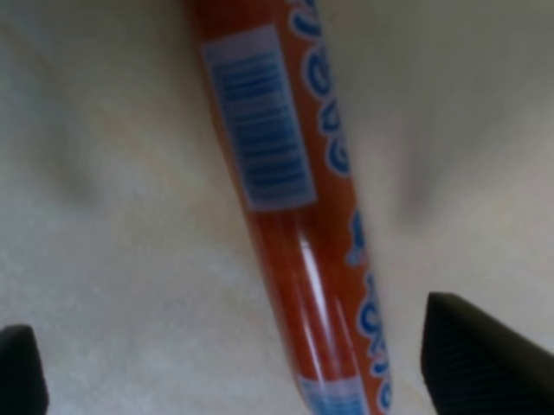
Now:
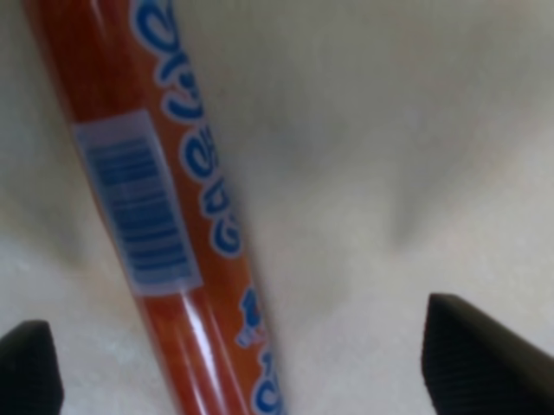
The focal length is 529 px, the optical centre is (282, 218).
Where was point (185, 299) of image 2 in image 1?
[299, 215]
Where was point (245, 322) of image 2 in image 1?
[353, 242]
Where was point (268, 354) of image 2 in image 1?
[371, 277]
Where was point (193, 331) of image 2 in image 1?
[303, 247]
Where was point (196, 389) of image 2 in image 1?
[301, 305]
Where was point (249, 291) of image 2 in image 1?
[357, 213]
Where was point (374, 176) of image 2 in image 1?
[484, 103]
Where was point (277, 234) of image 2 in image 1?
[380, 163]
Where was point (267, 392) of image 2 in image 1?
[370, 312]
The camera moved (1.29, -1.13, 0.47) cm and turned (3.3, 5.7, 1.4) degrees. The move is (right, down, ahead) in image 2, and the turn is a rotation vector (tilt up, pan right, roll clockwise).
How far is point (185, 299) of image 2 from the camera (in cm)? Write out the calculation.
Match in image 1: (299, 215)
Lens distortion: small
Corrected for the turn = (299, 215) rotated by (-3.3, -5.7, -1.4) degrees = (247, 246)
Parallax in x = 247 − 185 = 62 px
Pixels from centre = 247 − 282 = -35 px
Depth = (focal length × move right − pixels from centre × move ahead) ÷ parallax = (529 × 1.29 − (-35) × 0.47) ÷ 62 = (682.41 − (-16.45)) ÷ 62 = 698.86 ÷ 62 = 11.3 cm
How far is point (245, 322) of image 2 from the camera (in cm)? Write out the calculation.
Match in image 1: (353, 242)
Lens distortion: small
Corrected for the turn = (353, 242) rotated by (-3.3, -5.7, -1.4) degrees = (301, 271)
Parallax in x = 301 − 245 = 56 px
Pixels from centre = 301 − 282 = 19 px
Depth = (focal length × move right − pixels from centre × move ahead) ÷ parallax = (529 × 1.29 − 19 × 0.47) ÷ 56 = (682.41 − 8.93) ÷ 56 = 673.48 ÷ 56 = 12.0 cm
